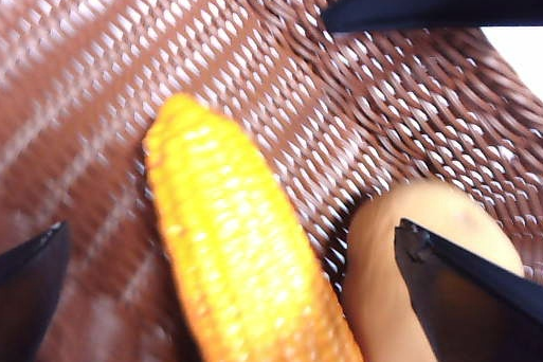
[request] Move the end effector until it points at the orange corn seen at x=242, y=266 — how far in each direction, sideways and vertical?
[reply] 0.003m to the right, 0.019m down
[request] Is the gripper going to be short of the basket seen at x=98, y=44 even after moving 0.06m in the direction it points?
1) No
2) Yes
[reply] 2) Yes
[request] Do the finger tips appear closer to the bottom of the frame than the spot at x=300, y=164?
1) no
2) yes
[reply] 2) yes
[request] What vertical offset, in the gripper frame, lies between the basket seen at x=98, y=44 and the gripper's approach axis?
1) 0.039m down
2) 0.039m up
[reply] 2) 0.039m up
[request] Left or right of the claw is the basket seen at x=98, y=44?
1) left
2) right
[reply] 1) left
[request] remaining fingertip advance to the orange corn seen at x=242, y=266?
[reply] 0.014m
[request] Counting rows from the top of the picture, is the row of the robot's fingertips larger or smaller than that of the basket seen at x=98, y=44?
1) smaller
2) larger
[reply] 2) larger
